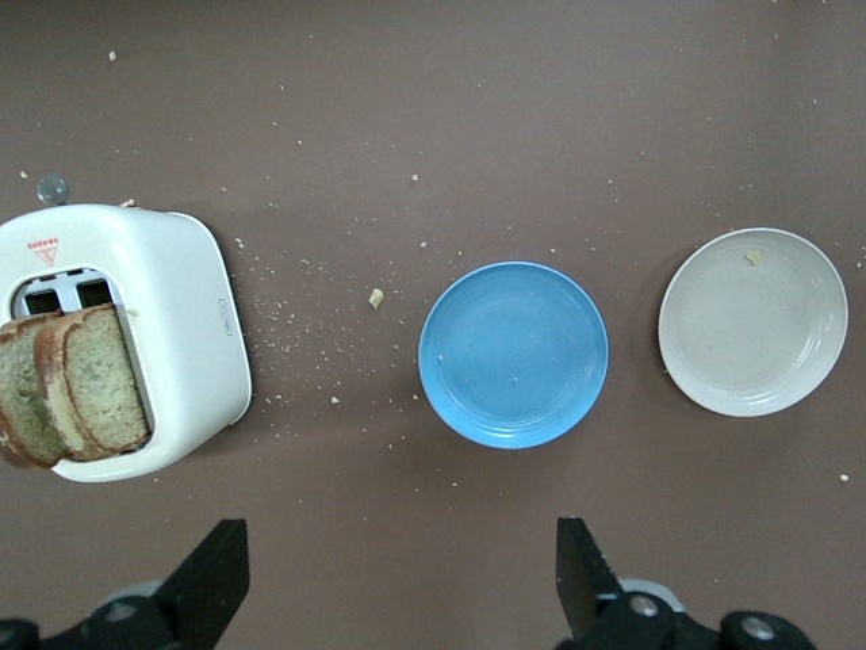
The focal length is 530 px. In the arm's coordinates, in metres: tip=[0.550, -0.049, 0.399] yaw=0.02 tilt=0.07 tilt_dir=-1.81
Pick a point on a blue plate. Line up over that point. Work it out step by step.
Blue plate: at (512, 351)
Where the gripper would land: (434, 331)
Offset right in the picture ≈ 0.082 m
Offset up in the picture ≈ -0.025 m
Picture right, in the arm's axes = (cos(yaw), sin(yaw)) = (cos(0.02), sin(0.02)) = (1.000, 0.020)
Picture up, in the arm's axes = (-sin(yaw), cos(yaw)) = (-0.020, 1.000)
Move = offset right × picture right + offset up × picture up = 0.082 × (1.000, 0.020) + (-0.025) × (-0.020, 1.000) = (0.083, -0.023) m
New position = tip + move = (0.550, -0.049) + (0.083, -0.023) = (0.633, -0.072) m
Distance to move = √(0.083² + (-0.023)²) = 0.086 m
Already lined up (within 0.02 m)? 0.086 ≥ 0.02, so no
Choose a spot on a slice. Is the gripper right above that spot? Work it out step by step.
Slice: at (91, 396)
Where the gripper would land: (434, 331)
Offset right in the picture ≈ -0.238 m
Offset up in the picture ≈ -0.010 m
Picture right, in the arm's axes = (cos(yaw), sin(yaw)) = (cos(0.02), sin(0.02)) = (1.000, 0.020)
Picture up, in the arm's axes = (-sin(yaw), cos(yaw)) = (-0.020, 1.000)
Move = offset right × picture right + offset up × picture up = -0.238 × (1.000, 0.020) + (-0.010) × (-0.020, 1.000) = (-0.238, -0.015) m
New position = tip + move = (0.550, -0.049) + (-0.238, -0.015) = (0.312, -0.064) m
Distance to move = √((-0.238)² + (-0.015)²) = 0.238 m
Lined up (within 0.02 m)? 0.238 ≥ 0.02, so no
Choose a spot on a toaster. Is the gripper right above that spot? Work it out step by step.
Toaster: at (79, 256)
Where the gripper would land: (434, 331)
Offset right in the picture ≈ -0.266 m
Offset up in the picture ≈ 0.087 m
Picture right, in the arm's axes = (cos(yaw), sin(yaw)) = (cos(0.02), sin(0.02)) = (1.000, 0.020)
Picture up, in the arm's axes = (-sin(yaw), cos(yaw)) = (-0.020, 1.000)
Move = offset right × picture right + offset up × picture up = -0.266 × (1.000, 0.020) + 0.087 × (-0.020, 1.000) = (-0.268, 0.082) m
New position = tip + move = (0.550, -0.049) + (-0.268, 0.082) = (0.282, 0.033) m
Distance to move = √((-0.268)² + 0.082²) = 0.280 m
Lined up (within 0.02 m)? 0.280 ≥ 0.02, so no
